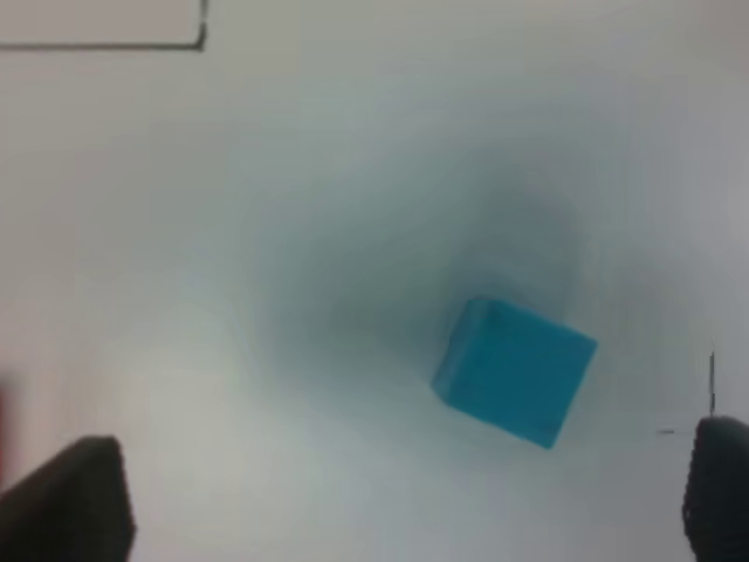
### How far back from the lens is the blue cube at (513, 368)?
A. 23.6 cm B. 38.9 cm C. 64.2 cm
A

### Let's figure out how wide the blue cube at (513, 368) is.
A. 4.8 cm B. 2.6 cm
A

